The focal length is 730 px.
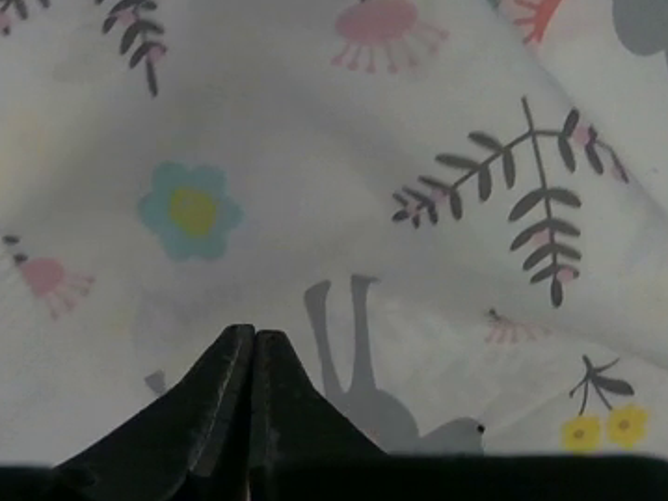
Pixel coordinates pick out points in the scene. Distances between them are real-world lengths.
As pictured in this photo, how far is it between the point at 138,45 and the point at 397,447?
0.130 metres

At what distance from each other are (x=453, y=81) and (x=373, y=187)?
3.3 cm

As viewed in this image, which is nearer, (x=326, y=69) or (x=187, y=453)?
(x=187, y=453)

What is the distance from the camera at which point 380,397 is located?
0.207m

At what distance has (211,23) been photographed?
0.570ft

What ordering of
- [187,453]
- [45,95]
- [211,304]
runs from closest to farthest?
[187,453], [45,95], [211,304]

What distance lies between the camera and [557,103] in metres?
0.194

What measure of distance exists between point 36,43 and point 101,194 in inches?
1.53

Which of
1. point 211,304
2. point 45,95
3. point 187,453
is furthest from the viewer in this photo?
point 211,304

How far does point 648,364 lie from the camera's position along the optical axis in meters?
0.219

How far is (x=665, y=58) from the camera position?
0.647 ft

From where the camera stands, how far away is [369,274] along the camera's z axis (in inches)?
7.81

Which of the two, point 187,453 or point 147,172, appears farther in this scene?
point 147,172

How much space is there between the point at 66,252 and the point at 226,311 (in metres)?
0.044

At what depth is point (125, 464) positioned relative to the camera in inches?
3.03

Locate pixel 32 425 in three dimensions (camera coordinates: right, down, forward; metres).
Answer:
(-0.083, 0.048, 0.193)

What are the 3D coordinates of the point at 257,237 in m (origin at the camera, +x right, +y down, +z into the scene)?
(-0.020, -0.003, 0.190)

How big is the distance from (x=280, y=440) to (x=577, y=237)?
5.44 inches

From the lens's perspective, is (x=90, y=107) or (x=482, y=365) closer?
(x=90, y=107)

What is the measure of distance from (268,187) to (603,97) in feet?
0.300

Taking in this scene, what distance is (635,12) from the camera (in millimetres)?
192

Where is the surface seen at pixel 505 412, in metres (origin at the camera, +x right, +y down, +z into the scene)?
(0.050, 0.047, 0.215)

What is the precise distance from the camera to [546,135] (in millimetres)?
195
